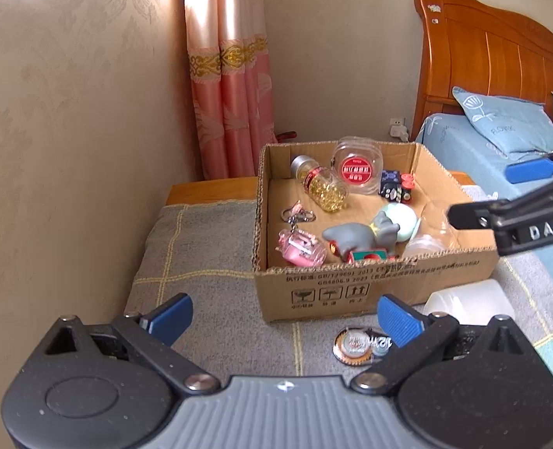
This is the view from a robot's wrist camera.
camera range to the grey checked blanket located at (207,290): 302mm.
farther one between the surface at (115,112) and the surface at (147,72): The surface at (147,72).
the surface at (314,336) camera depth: 260mm.
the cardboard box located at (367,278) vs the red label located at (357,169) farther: The red label.
